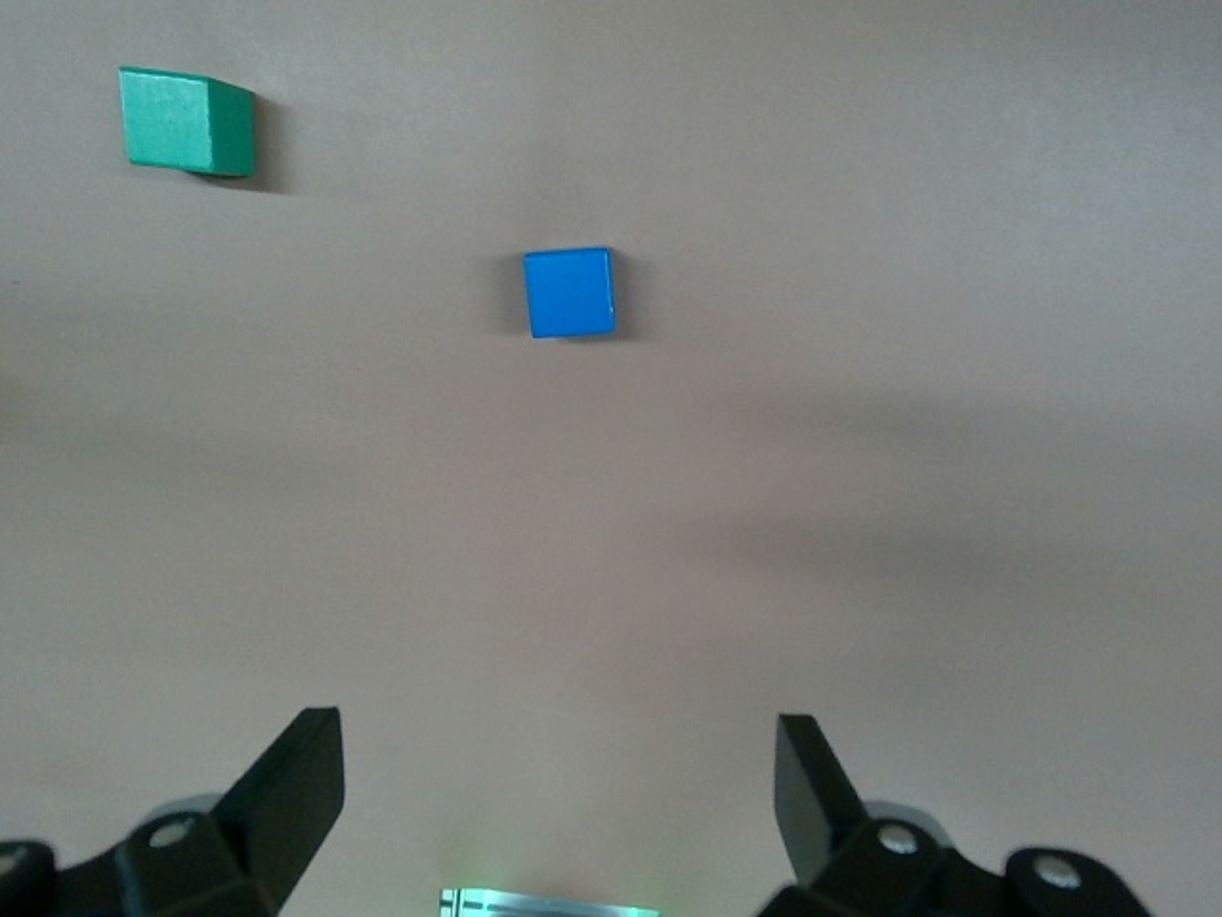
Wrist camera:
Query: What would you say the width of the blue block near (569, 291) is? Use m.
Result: 0.049
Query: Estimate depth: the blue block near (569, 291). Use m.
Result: 0.433
